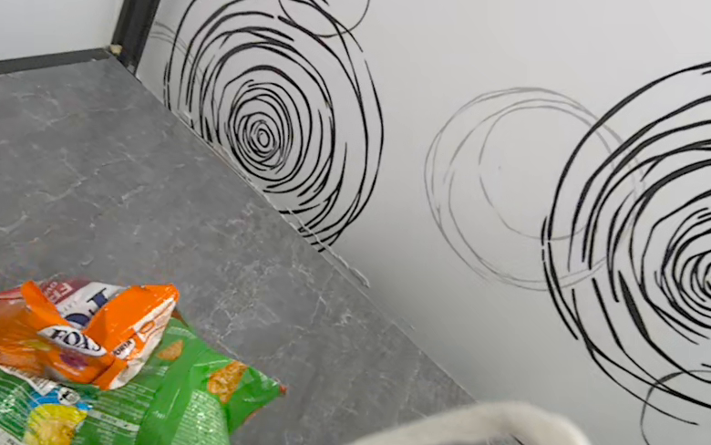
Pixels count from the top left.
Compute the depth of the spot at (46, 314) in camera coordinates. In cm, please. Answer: 32.8 cm
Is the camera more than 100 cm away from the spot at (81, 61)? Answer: No
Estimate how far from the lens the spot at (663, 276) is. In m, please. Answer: 0.596 m
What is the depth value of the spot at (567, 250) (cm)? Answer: 62.8 cm
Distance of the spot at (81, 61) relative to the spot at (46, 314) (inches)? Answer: 17.7 in
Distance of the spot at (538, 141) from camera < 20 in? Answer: No
